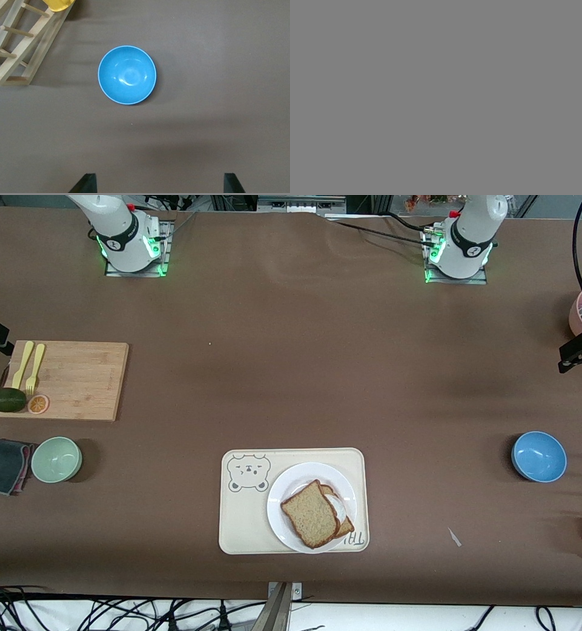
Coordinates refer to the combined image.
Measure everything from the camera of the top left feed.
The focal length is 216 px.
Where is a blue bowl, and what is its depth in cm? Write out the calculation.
Location: (127, 74)
Opposite edges: (105, 53), (148, 96)
Size in the image = sqrt((148 - 105)**2 + (96 - 53)**2) = 61 px
Actual size ~ 13.8 cm
Distance from the camera = focal length * actual size / size in the image = 216 * 13.8 / 61 = 48.9 cm
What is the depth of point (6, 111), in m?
0.56
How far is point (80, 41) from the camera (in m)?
0.54
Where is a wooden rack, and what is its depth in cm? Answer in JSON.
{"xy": [27, 44], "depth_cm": 48.8}
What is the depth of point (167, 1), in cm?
52.5
